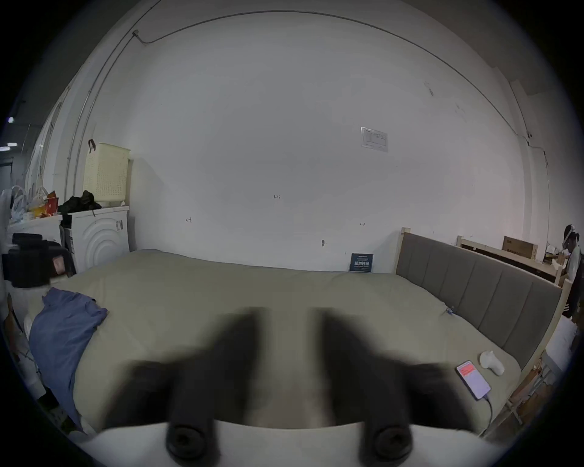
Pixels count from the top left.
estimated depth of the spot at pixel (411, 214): 114.4 cm
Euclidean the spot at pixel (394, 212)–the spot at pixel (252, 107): 128.5 cm
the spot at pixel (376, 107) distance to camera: 100.1 cm
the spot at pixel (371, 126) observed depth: 103.1 cm
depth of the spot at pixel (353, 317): 59.8 cm
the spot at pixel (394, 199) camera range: 112.3 cm
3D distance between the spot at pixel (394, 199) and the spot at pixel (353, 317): 94.5 cm
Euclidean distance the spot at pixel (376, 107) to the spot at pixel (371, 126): 19.6 cm
